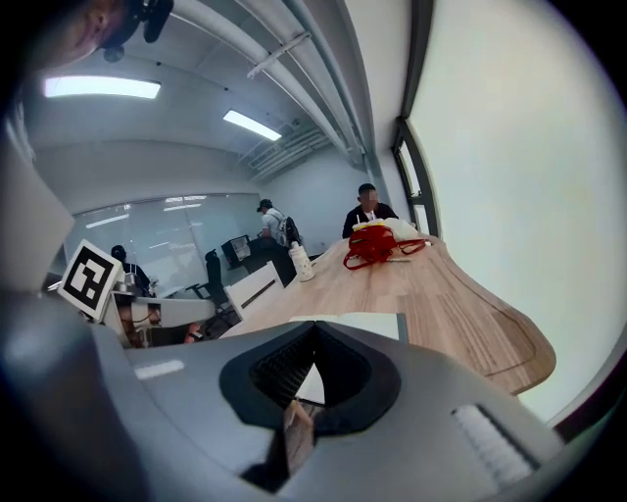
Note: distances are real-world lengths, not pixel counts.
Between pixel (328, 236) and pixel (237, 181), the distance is 9.0 ft.
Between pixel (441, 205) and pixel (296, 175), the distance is 11.1 ft.
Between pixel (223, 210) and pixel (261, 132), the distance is 6.1 ft.
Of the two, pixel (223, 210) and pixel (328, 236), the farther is pixel (328, 236).
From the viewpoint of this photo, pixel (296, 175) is 11.8 ft away.
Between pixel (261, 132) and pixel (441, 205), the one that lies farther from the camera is pixel (261, 132).
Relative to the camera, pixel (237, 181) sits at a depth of 10.8 ft.
